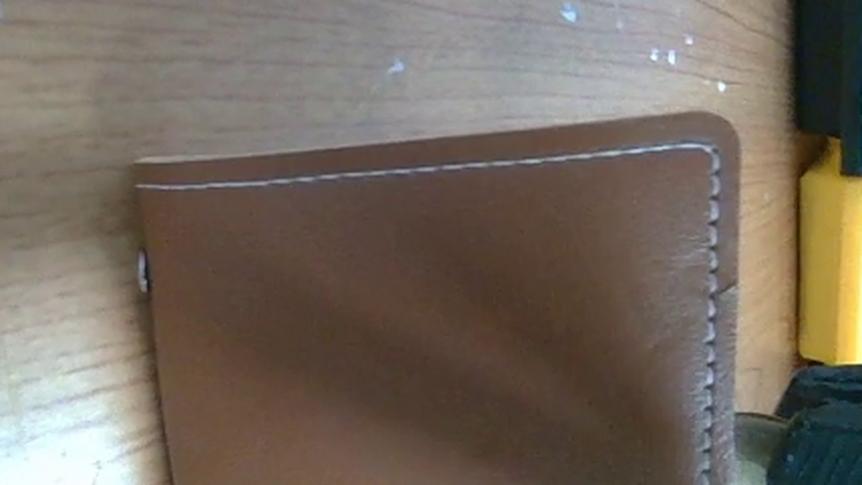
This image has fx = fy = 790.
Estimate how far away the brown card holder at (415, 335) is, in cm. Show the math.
Real size ≈ 8.0 cm
Edges: (170, 456), (732, 456)
Apparent size = 732 - 170 = 562 px
Distance from the camera = focal length · real size / apparent size = 790 · 8.0 / 562 = 11.2 cm
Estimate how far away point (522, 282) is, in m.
0.098
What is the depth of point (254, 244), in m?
0.105
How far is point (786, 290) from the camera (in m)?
0.372
